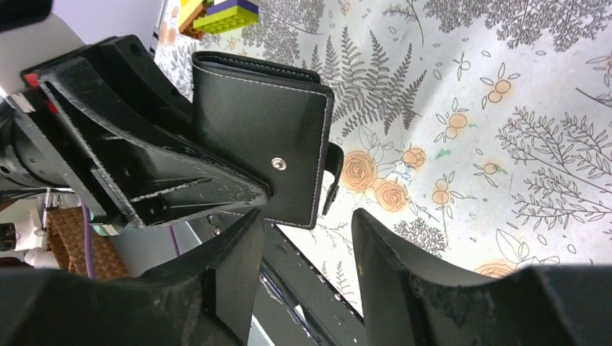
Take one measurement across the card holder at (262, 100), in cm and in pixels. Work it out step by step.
Physical size ≈ 8.7 cm
Opposite edges: (194, 127), (342, 155)
Size in the image = √((342 − 194)² + (155 − 127)²) = 151 px
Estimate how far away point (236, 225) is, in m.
0.118
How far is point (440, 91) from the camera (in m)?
0.246
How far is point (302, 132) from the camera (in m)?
0.159
